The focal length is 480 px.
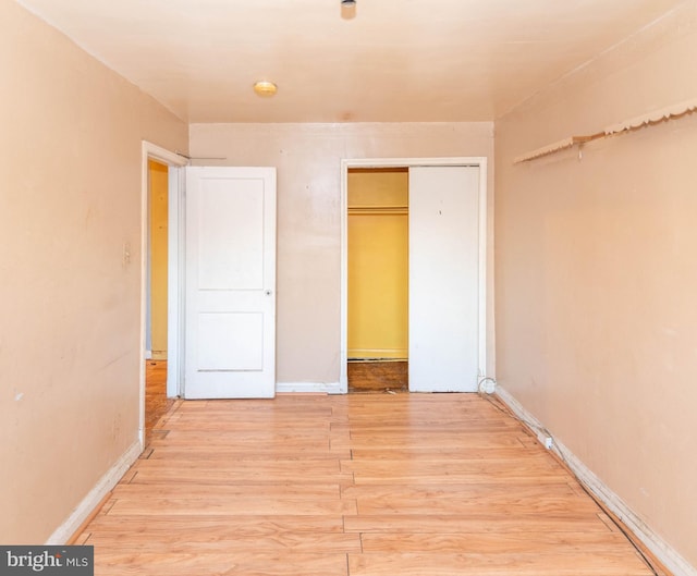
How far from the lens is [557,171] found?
2.91 metres

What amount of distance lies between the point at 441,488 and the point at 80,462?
1.82 m

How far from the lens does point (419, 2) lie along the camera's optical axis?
1936 mm

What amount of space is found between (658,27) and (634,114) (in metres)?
0.35

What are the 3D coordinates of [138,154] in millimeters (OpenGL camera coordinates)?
(-1293, 826, -2945)

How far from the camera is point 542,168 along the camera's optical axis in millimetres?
3105

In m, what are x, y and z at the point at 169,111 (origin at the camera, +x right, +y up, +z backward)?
(-1.32, 1.30, -3.52)

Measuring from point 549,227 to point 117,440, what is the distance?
9.45 ft

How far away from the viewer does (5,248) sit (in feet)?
5.67

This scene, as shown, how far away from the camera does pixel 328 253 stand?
4141mm

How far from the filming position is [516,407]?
3.63 m

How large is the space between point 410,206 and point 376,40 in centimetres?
193

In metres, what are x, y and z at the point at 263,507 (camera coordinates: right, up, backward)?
(-0.42, -1.09, -2.37)

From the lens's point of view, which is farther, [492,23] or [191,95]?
[191,95]

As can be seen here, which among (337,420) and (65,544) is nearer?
(65,544)

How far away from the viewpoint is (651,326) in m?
2.06

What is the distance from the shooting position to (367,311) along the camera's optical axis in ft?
18.1

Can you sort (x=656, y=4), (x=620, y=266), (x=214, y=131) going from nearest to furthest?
(x=656, y=4) → (x=620, y=266) → (x=214, y=131)

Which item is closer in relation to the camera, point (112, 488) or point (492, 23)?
point (492, 23)

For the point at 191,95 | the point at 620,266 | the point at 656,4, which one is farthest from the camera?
the point at 191,95

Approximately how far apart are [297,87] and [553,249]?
6.26 ft

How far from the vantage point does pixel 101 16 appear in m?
2.02

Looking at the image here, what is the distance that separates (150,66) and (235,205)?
1.40 m
